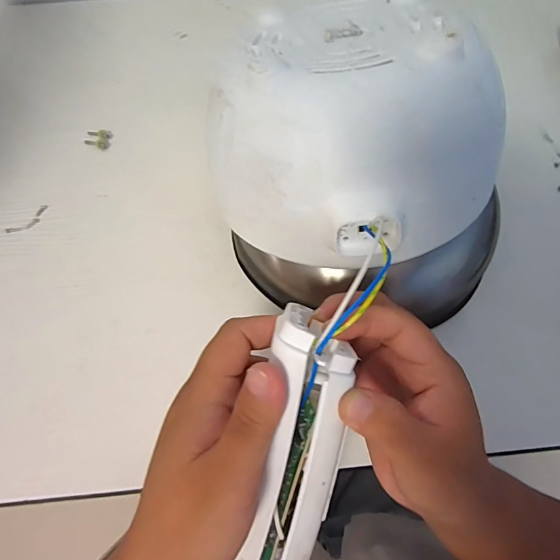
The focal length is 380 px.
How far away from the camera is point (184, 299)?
0.347 meters

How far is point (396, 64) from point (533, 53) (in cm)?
35.9

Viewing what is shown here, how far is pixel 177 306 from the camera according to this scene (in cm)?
34.4

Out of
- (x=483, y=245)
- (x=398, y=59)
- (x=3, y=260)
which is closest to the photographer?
(x=398, y=59)

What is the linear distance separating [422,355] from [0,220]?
0.409 meters

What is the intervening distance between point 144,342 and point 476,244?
0.287 meters

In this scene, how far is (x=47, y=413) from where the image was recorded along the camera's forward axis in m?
0.322

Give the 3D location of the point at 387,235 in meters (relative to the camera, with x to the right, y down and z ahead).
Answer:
(0.070, -0.029, 0.242)

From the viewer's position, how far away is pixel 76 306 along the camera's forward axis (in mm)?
340

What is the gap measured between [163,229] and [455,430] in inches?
11.94

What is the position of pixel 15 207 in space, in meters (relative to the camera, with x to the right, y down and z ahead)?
(-0.265, -0.074, 0.395)

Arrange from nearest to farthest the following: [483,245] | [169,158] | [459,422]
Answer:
1. [459,422]
2. [483,245]
3. [169,158]

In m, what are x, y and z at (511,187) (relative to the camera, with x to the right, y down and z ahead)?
(0.243, -0.098, 0.386)

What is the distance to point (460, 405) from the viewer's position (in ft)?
0.602

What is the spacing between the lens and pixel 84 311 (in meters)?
0.339

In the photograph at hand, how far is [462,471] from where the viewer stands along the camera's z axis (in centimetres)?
17.5

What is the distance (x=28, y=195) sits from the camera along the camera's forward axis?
0.403m

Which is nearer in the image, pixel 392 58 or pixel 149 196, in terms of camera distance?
pixel 392 58

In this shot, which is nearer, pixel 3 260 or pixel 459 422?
pixel 459 422

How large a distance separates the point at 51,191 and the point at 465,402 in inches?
16.63

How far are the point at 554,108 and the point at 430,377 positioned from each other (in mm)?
413

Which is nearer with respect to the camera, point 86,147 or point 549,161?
point 549,161

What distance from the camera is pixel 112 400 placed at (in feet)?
1.066
